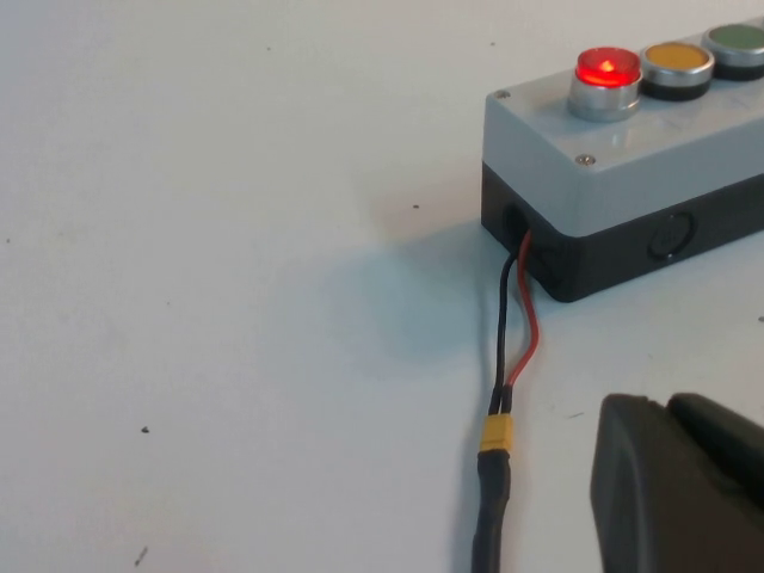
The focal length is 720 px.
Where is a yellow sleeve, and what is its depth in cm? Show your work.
Position in the image: (496, 433)
Endpoints: (482, 432), (512, 432)
Apparent size = 512 − 482 = 30 px
Actual size ≈ 1.0 cm
Distance from the camera = focal length × actual size / apparent size = 720 × 1.0 / 30 = 24.0 cm
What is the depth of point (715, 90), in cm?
29.1
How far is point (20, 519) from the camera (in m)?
0.251
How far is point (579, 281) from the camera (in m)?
0.297
